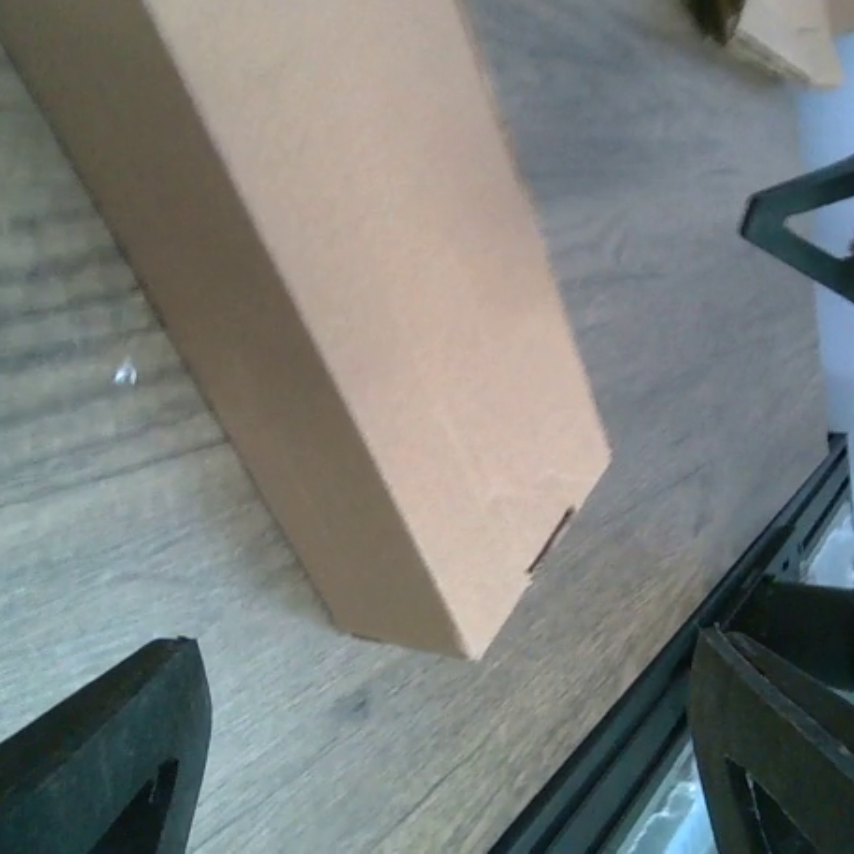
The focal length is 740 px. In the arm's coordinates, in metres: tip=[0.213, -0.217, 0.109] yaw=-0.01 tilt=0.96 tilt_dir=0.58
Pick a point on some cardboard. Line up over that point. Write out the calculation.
Cardboard: at (277, 126)
Spot straight below the gripper: (86, 582)
Gap right in the image: about 0.014 m
Gap up in the image: about 0.093 m
Image right, in the arm's axes = (cos(yaw), sin(yaw)) = (cos(-0.01), sin(-0.01)) = (1.000, -0.010)
Image up, in the arm's axes = (-sin(yaw), cos(yaw)) = (0.010, 1.000)
Move = gap right * image right + gap up * image up = 0.014 * (1.000, -0.010) + 0.093 * (0.010, 1.000) = (0.015, 0.093) m
New position = tip + move = (0.213, -0.217) + (0.015, 0.093) = (0.228, -0.124) m
Distance to move = sqrt(0.015^2 + 0.093^2) = 0.094 m
Already lined up (within 0.02 m)? 0.094 >= 0.02, so no
